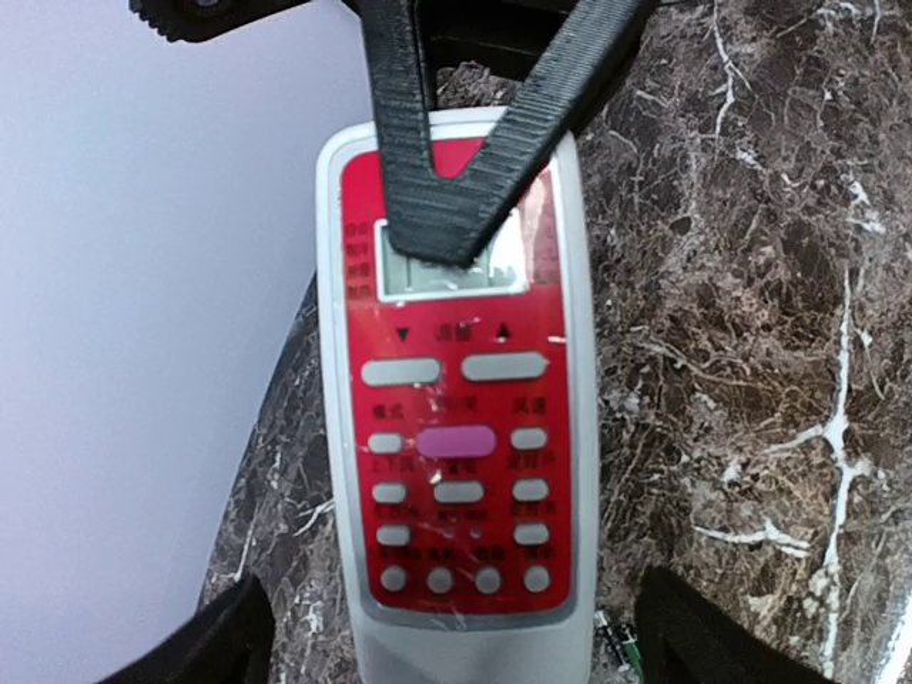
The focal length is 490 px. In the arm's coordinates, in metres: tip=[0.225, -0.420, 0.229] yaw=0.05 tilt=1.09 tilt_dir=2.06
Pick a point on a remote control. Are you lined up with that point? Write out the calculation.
Remote control: pixel (460, 371)
Where the gripper would land if lowered straight down: (455, 603)
Gap right in the image ≈ 0.020 m
Gap up in the image ≈ 0.040 m
Image right, in the arm's axes = (cos(yaw), sin(yaw)) = (cos(0.05), sin(0.05)) = (0.999, 0.050)
Image up, in the arm's axes = (-sin(yaw), cos(yaw)) = (-0.050, 0.999)
Move = gap right × image right + gap up × image up = 0.020 × (0.999, 0.050) + 0.040 × (-0.050, 0.999) = (0.018, 0.041) m
Goal = tip + move = (0.225, -0.420) + (0.018, 0.041) = (0.243, -0.379) m
Length of the move = √(0.018² + 0.041²) = 0.045 m
Lined up (within 0.02 m)? 0.045 ≥ 0.02, so no
